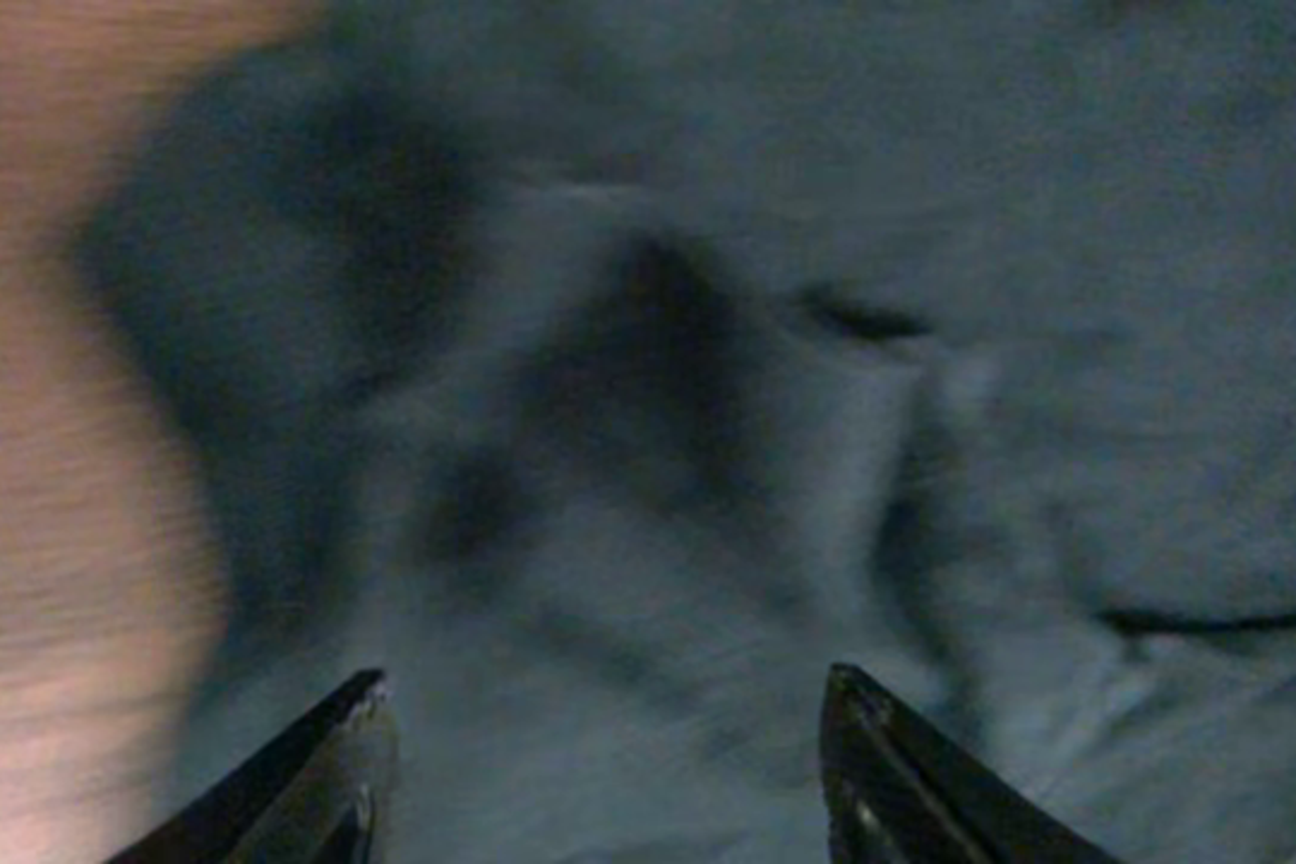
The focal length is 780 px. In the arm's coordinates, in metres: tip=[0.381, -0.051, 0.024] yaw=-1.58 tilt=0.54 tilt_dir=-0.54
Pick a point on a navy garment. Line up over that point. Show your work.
Navy garment: pixel (742, 339)
Spot straight below the gripper: (547, 638)
Offset right in the picture ~ 0.035 m
Offset up in the picture ~ 0.051 m
Picture right, in the arm's axes = (cos(yaw), sin(yaw)) = (cos(-1.58), sin(-1.58)) = (-0.009, -1.000)
Picture up, in the arm's axes = (-sin(yaw), cos(yaw)) = (1.000, -0.009)
Move = offset right * picture right + offset up * picture up = 0.035 * (-0.009, -1.000) + 0.051 * (1.000, -0.009) = (0.051, -0.035) m
New position = tip + move = (0.381, -0.051) + (0.051, -0.035) = (0.432, -0.086) m
Distance to move = sqrt(0.051**2 + (-0.035)**2) = 0.062 m
Already lined up (within 0.02 m)? 0.062 >= 0.02, so no
